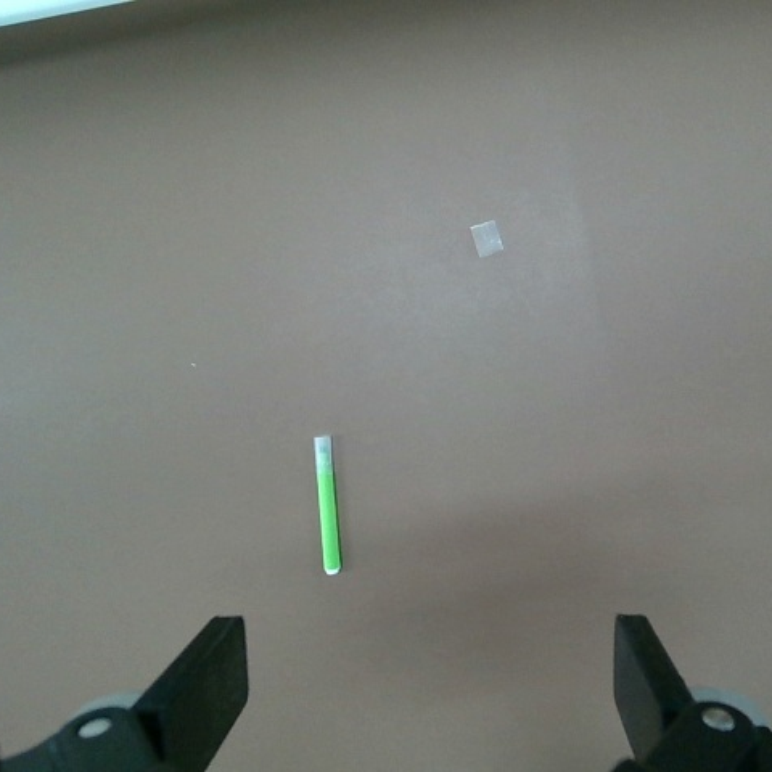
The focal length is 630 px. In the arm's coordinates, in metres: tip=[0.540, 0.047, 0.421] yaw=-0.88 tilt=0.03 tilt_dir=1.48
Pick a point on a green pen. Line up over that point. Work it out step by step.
Green pen: at (325, 459)
Where the gripper would land: (472, 429)
Error right in the image: about -0.140 m
Error up in the image: about -0.024 m
Image right, in the arm's axes = (cos(yaw), sin(yaw)) = (cos(-0.88), sin(-0.88)) = (0.637, -0.771)
Image up, in the arm's axes = (-sin(yaw), cos(yaw)) = (0.771, 0.637)
Move = error right * image right + error up * image up = -0.140 * (0.637, -0.771) + (-0.024) * (0.771, 0.637) = (-0.108, 0.093) m
Goal = tip + move = (0.540, 0.047) + (-0.108, 0.093) = (0.432, 0.140) m
Distance to move = sqrt((-0.108)^2 + 0.093^2) = 0.143 m
Lined up already (within 0.02 m)? 0.143 >= 0.02, so no
